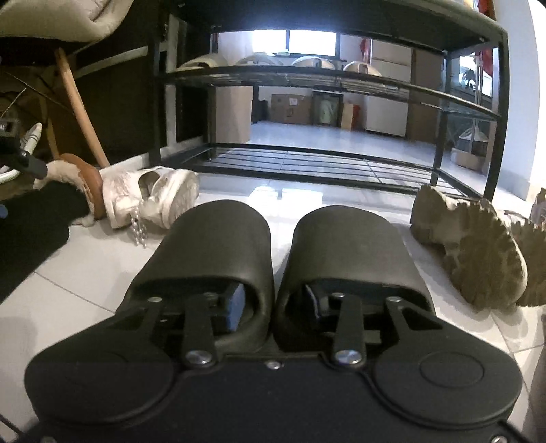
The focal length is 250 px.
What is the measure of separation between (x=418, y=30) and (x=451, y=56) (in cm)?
17.4

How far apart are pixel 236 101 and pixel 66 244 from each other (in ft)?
2.78

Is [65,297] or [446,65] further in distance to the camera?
[446,65]

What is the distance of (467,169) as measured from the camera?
1.19 m

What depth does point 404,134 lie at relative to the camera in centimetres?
238.7

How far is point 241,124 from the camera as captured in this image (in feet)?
3.46

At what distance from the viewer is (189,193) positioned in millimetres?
371

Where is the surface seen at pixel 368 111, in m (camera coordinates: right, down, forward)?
(1.027, -1.217, 2.442)

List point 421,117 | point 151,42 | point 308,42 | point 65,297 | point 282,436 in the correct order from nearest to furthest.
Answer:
point 282,436 → point 65,297 → point 151,42 → point 421,117 → point 308,42

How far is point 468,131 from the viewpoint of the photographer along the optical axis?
1.20 meters

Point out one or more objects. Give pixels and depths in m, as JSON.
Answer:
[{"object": "black shoe rack", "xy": [327, 78], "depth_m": 0.431}]

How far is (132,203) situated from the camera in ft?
1.06

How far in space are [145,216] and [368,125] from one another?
271.5 cm

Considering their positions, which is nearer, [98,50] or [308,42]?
[98,50]

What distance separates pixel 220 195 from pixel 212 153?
0.36 m

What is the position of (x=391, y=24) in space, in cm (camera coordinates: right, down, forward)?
(29.1, -49.5, 43.3)

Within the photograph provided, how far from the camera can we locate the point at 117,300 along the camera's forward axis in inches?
8.86

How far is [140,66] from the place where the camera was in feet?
1.80
